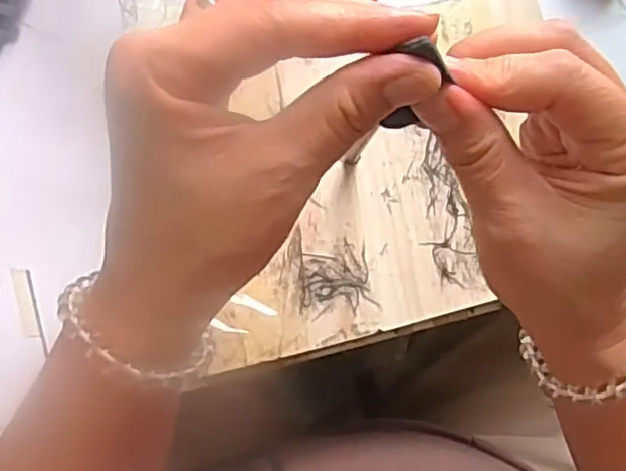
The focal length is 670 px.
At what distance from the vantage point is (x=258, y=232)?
0.664 ft

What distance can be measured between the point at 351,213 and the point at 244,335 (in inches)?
3.59

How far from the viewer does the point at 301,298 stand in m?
0.383

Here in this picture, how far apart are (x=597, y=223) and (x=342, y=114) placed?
92 mm

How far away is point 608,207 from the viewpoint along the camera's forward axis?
209 millimetres

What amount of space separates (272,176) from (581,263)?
10.2 cm

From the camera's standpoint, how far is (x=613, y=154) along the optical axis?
0.667 feet

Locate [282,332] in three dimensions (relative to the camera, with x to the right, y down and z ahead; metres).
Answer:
(-0.015, 0.054, 0.380)

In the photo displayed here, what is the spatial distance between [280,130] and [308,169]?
0.014 m

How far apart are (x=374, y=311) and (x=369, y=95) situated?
0.693 ft

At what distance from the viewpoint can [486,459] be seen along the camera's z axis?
427 mm

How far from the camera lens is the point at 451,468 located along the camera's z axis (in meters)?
0.402

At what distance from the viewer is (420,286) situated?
1.260 ft

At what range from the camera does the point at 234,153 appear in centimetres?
19.3

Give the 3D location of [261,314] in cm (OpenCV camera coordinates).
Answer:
(-2.7, 4.4, 38.1)

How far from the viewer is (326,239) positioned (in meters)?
0.386

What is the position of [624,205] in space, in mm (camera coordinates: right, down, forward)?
(100, -10, 208)
